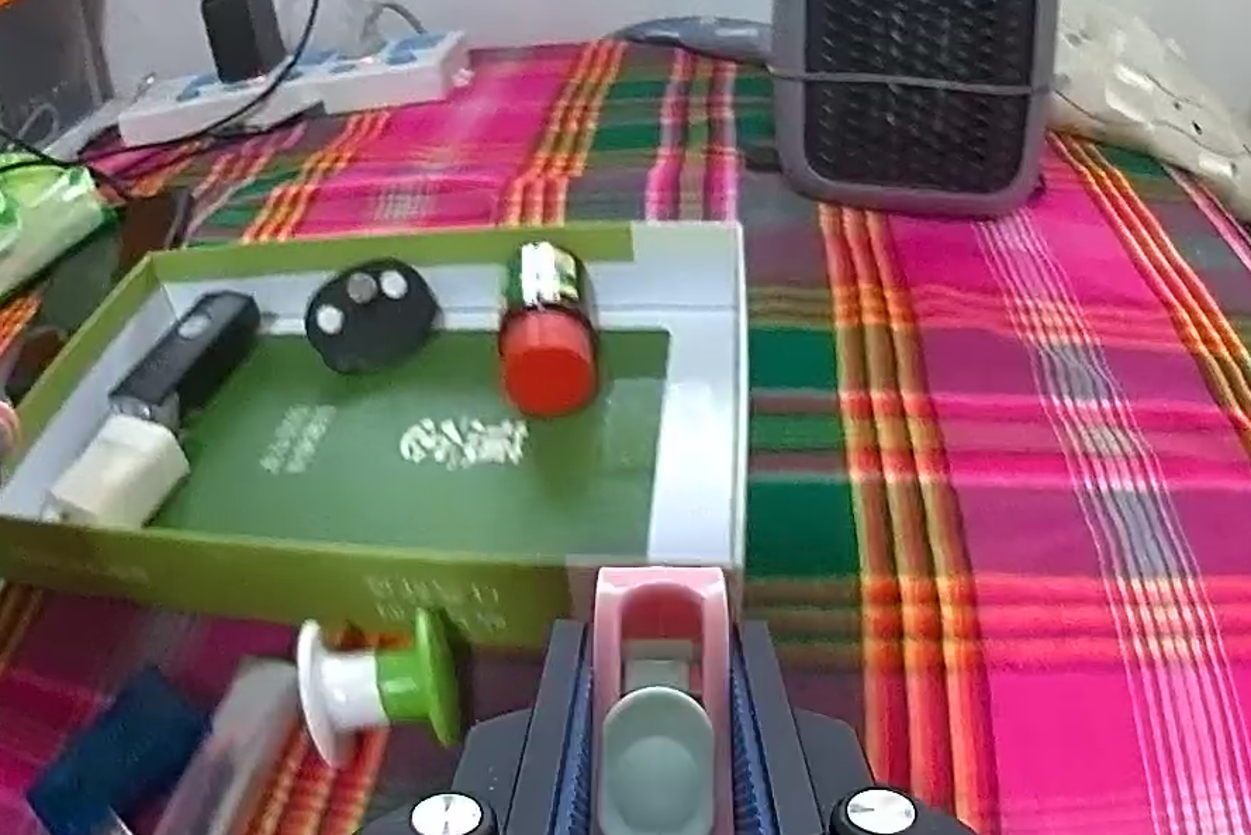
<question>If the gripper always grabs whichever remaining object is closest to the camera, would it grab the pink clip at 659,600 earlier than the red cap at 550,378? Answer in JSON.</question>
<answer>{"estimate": "yes"}</answer>
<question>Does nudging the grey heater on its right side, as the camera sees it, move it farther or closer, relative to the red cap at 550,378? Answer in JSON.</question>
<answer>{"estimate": "closer"}</answer>
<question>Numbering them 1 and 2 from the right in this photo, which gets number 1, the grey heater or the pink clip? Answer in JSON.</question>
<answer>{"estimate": "the grey heater"}</answer>
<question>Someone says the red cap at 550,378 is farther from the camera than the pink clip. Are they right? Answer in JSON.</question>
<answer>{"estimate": "yes"}</answer>
